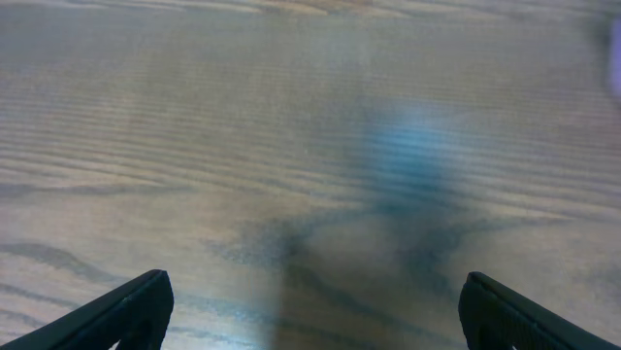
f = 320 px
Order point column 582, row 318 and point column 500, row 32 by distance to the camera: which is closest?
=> point column 582, row 318
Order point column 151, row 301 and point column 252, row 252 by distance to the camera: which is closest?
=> point column 151, row 301
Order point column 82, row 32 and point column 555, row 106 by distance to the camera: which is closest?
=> point column 555, row 106
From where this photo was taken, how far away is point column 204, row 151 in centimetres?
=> 22.9
